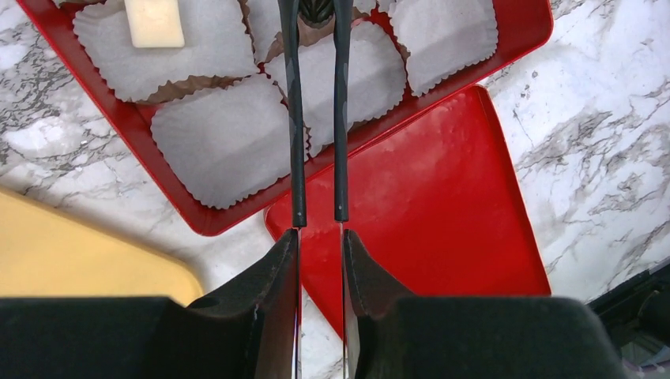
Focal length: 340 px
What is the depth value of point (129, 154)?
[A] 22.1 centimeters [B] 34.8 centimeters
[A]
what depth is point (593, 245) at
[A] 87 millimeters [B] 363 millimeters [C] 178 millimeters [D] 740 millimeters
[B]
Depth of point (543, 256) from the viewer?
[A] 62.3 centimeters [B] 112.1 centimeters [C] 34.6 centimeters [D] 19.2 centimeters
[C]
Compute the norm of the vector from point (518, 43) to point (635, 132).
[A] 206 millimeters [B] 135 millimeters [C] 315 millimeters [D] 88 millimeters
[A]
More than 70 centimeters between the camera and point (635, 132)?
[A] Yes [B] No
[B]
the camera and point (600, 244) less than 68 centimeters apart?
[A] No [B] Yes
[B]
